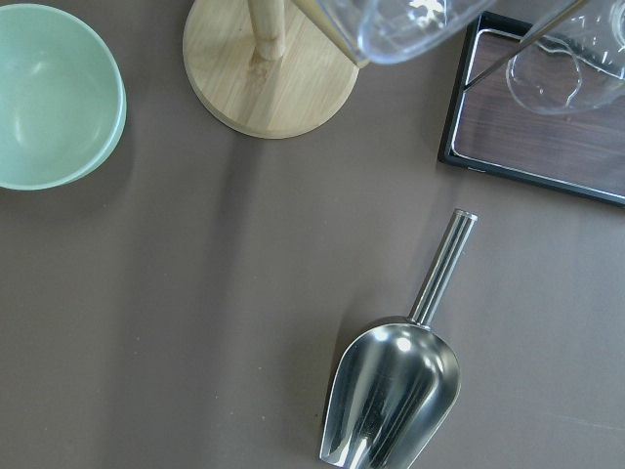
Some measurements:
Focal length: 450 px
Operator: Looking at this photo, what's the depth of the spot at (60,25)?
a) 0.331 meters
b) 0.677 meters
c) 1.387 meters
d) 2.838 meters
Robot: a)
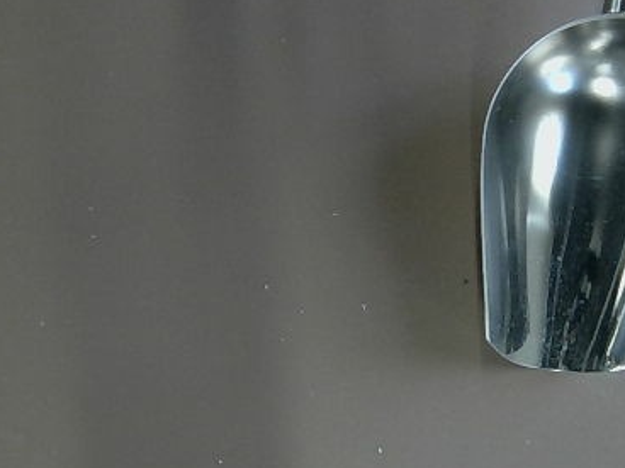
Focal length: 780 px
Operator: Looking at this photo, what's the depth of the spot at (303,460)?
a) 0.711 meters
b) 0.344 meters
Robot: b)
